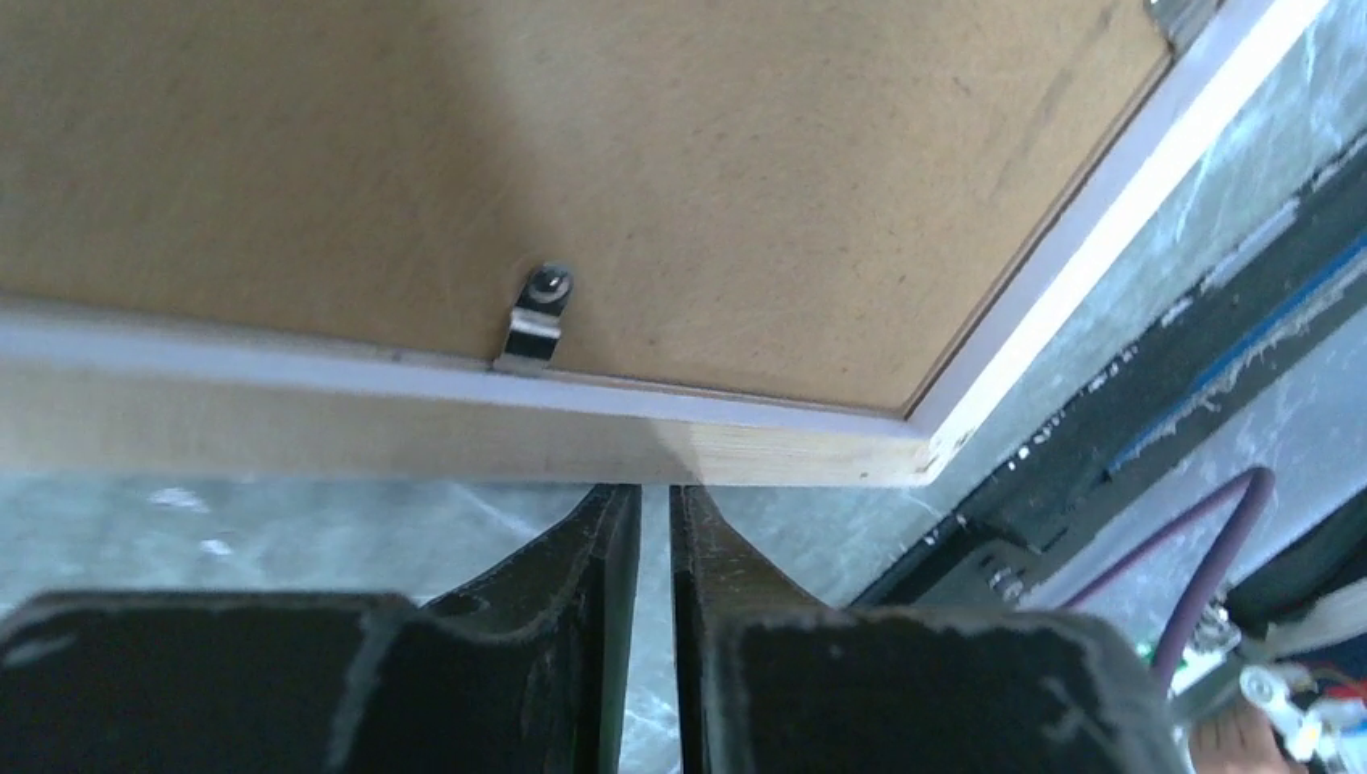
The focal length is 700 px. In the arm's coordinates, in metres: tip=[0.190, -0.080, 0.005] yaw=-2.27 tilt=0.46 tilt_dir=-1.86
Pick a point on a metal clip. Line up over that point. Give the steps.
Metal clip: pixel (534, 326)
Going straight down, the gripper lands at: (650, 468)
Gap right in the picture: about -0.020 m
Gap up in the picture: about 0.044 m
Picture right, in the arm's axes = (cos(yaw), sin(yaw)) = (cos(-2.27), sin(-2.27)) = (-0.644, -0.765)
Picture up, in the arm's axes = (-sin(yaw), cos(yaw)) = (0.765, -0.644)
Move = gap right * picture right + gap up * picture up = -0.020 * (-0.644, -0.765) + 0.044 * (0.765, -0.644) = (0.047, -0.013) m
Target = tip + move = (0.190, -0.080) + (0.047, -0.013) = (0.237, -0.093) m
Distance to move = sqrt(0.047^2 + (-0.013)^2) = 0.049 m
Lined up already (within 0.02 m)? 0.049 >= 0.02, so no
